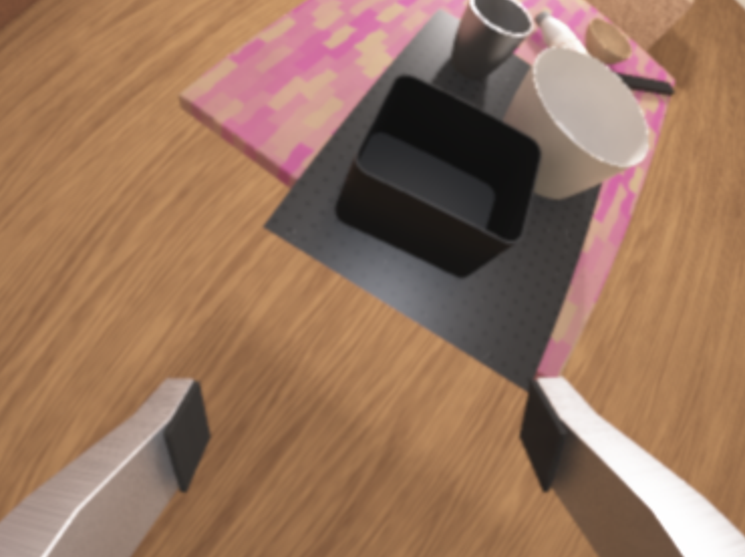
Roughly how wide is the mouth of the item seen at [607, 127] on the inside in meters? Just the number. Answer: 0.161
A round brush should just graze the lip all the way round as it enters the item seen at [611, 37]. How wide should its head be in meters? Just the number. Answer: 0.086
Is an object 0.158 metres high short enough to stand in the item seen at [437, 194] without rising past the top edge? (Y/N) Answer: N.
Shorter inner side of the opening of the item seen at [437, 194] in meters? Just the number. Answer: 0.124
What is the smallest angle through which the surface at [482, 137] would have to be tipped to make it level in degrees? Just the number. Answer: 90
